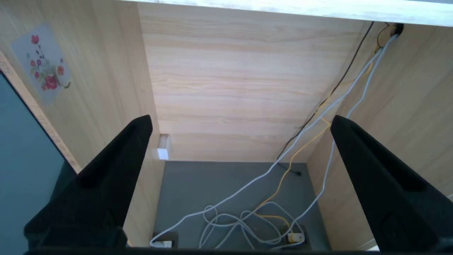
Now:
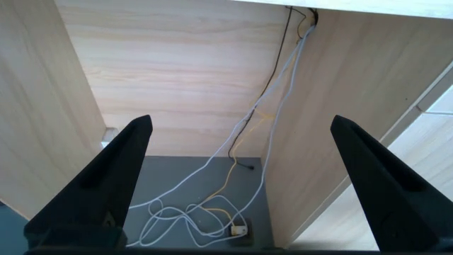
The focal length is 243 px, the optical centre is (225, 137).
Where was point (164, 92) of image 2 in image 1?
[225, 99]
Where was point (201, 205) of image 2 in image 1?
[255, 212]
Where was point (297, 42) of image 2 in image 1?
[376, 51]
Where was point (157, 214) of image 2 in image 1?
[213, 221]
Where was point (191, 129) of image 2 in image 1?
[244, 135]
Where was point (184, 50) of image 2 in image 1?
[255, 58]
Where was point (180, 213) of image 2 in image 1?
[236, 220]
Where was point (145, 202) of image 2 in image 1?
[203, 210]
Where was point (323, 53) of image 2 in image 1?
[411, 63]
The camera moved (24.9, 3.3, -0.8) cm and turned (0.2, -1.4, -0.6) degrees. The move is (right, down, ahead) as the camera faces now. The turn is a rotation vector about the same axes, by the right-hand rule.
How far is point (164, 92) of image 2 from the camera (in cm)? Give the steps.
Match in image 1: (225, 99)
Lens distortion: small
Corrected for the turn = (225, 99) rotated by (-0.2, 1.4, 0.6) degrees = (231, 100)
Parallax in x = 231 - 164 = 67 px
Pixels from centre = 231 - 225 = 6 px
Depth = (focal length · move right - pixels from centre · move ahead) / parallax = (243 · 24.9 - 6 · (-0.8)) / 67 = (6050.7 - (-4.8)) / 67 = 6055.5 / 67 = 90.4 cm
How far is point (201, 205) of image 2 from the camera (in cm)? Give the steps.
Match in image 1: (255, 212)
Lens distortion: small
Corrected for the turn = (255, 212) rotated by (-0.2, 1.4, 0.6) degrees = (260, 214)
Parallax in x = 260 - 201 = 59 px
Pixels from centre = 260 - 225 = 35 px
Depth = (focal length · move right - pixels from centre · move ahead) / parallax = (243 · 24.9 - 35 · (-0.8)) / 59 = (6050.7 - (-28)) / 59 = 6078.7 / 59 = 103.0 cm
